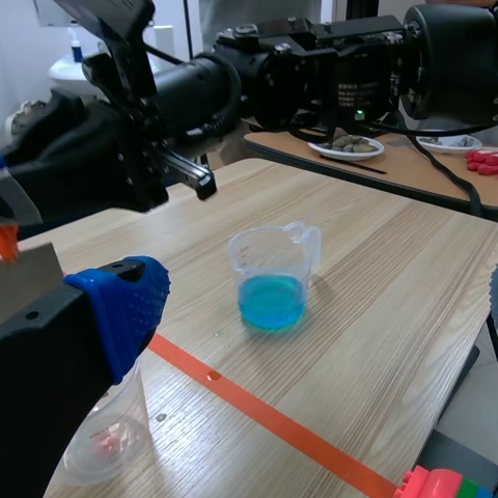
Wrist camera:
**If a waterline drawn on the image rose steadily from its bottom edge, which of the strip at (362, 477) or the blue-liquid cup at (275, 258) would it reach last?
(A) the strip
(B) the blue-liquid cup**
(B) the blue-liquid cup

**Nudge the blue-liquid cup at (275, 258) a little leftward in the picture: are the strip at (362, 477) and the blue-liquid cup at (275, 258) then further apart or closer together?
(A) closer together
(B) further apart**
(B) further apart

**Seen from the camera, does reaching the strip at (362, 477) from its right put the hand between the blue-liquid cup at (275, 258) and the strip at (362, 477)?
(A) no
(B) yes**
(A) no

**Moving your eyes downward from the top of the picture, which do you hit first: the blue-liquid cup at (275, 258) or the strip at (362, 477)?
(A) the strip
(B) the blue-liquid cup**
(B) the blue-liquid cup

